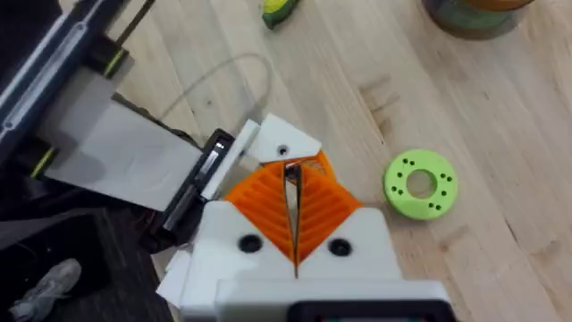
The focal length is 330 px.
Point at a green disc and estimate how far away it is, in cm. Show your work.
Location: (427, 208)
Edge pixels: (384, 184), (457, 184)
Size in pixels = 457 - 384 = 73 px
Actual size ≈ 8.8 cm
Depth = focal length · actual size / size in pixels = 330 · 8.8 / 73 = 39.8 cm
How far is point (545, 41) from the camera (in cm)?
43.9
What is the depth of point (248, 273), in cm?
12.0
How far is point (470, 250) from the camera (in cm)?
41.3
